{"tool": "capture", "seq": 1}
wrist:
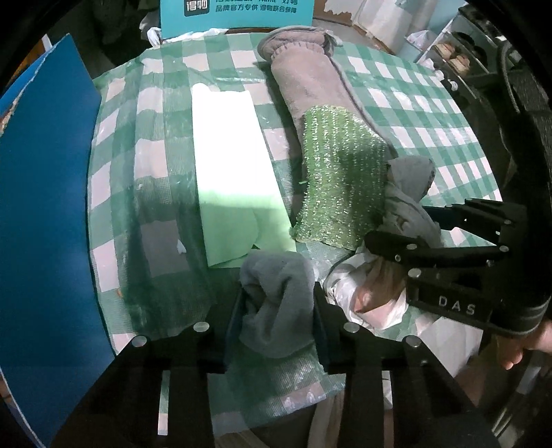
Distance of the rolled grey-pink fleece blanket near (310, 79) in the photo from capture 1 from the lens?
14.5 cm
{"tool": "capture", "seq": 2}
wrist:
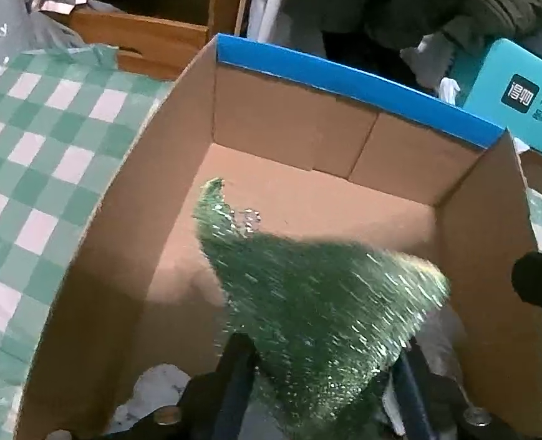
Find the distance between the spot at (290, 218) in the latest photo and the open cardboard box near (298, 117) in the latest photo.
8.0 cm
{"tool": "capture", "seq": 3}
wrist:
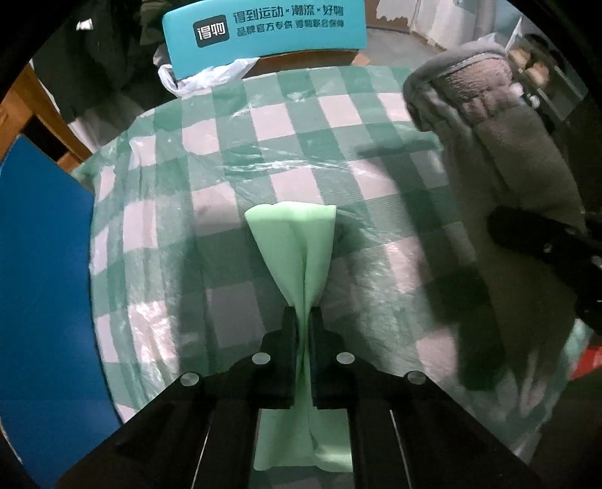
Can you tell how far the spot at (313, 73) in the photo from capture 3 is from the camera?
16.5 cm
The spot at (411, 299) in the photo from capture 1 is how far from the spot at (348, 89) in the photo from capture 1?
19.5 cm
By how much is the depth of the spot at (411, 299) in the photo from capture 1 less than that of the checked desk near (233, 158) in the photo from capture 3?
6.8 cm
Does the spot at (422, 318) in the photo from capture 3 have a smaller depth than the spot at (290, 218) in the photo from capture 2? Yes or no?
yes
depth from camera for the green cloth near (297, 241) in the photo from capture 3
13.1 cm
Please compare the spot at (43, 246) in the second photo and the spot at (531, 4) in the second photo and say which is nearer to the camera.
the spot at (43, 246) in the second photo
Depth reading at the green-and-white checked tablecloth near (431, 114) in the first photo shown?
25.2 cm
